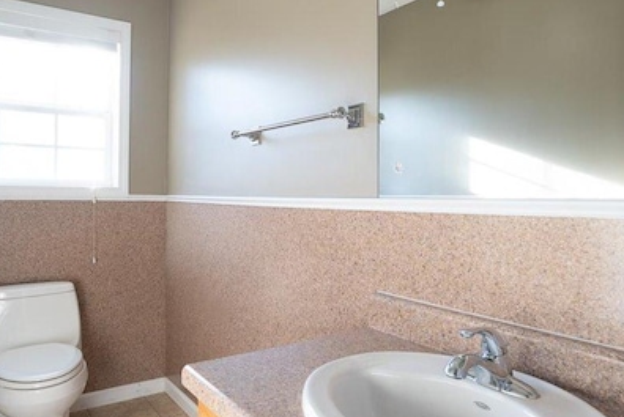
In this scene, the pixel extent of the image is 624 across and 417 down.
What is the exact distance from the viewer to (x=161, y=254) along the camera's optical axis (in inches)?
114

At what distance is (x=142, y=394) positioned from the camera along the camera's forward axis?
2.88m

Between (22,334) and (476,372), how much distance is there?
2.27 m

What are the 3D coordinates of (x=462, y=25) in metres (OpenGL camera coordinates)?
(0.39, 0.48, -1.19)

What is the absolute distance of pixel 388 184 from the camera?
54.5 inches

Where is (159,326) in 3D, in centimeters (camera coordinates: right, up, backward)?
(-92, -71, -293)

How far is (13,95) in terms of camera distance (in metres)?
2.53

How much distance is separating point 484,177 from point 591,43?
36 centimetres

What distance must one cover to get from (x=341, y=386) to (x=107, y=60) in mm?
2519

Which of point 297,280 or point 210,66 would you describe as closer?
point 297,280

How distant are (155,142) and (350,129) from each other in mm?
1750

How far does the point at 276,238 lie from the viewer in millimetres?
1838

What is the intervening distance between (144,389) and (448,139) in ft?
8.12

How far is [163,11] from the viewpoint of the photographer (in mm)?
2856

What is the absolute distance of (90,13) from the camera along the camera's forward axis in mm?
2634

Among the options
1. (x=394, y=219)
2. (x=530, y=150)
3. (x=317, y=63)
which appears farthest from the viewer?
(x=317, y=63)

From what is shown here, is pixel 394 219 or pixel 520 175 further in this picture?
pixel 394 219

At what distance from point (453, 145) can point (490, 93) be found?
6.4 inches

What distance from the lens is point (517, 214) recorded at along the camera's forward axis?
1.03m

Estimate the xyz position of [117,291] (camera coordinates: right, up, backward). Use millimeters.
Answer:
(-1119, -473, -2784)

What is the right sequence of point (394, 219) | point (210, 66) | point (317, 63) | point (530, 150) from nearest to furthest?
point (530, 150), point (394, 219), point (317, 63), point (210, 66)

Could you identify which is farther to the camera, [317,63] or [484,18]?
[317,63]

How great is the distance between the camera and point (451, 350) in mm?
1140
